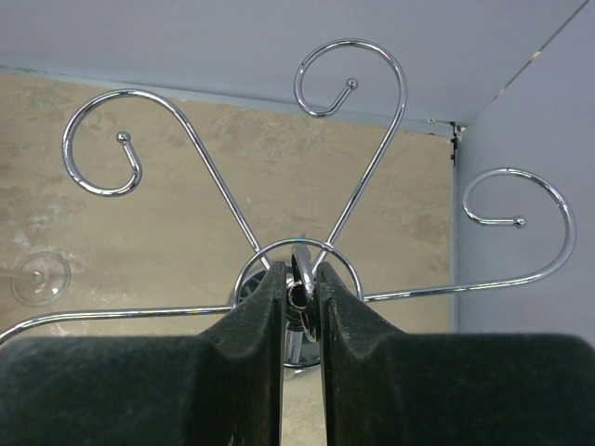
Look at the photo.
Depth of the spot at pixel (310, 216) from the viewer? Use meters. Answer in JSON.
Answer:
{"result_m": 0.507}
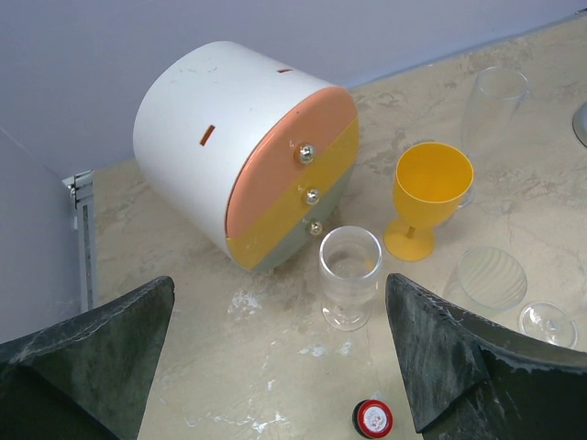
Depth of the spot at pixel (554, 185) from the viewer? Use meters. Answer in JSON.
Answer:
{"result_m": 0.557}
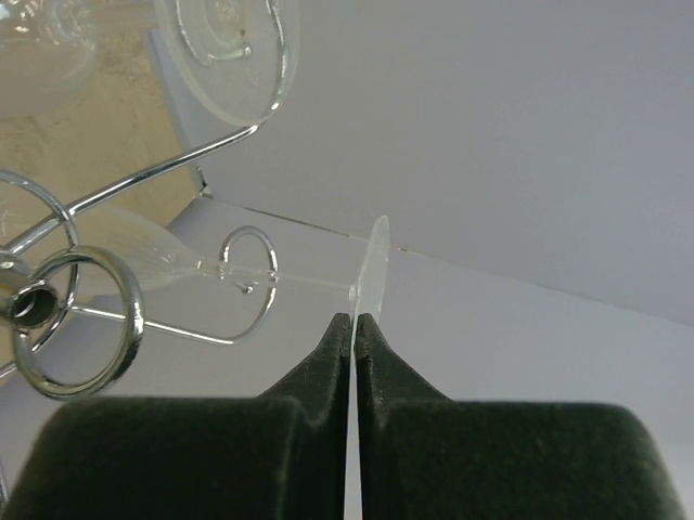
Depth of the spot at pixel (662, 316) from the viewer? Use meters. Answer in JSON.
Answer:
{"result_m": 0.544}
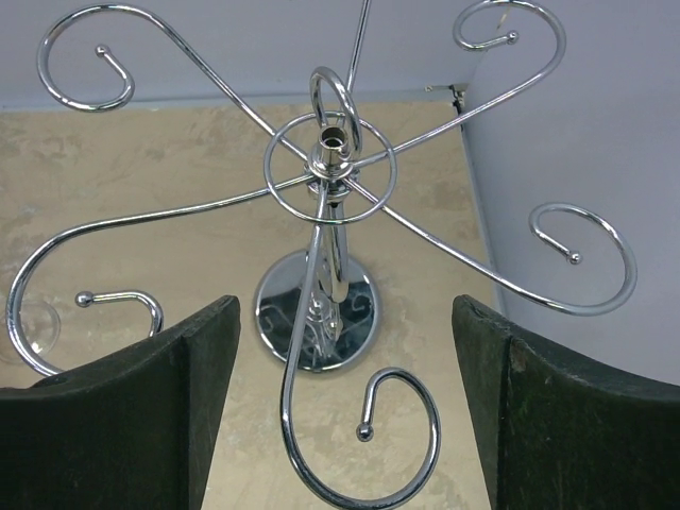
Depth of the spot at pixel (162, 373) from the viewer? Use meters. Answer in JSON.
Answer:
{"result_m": 0.088}
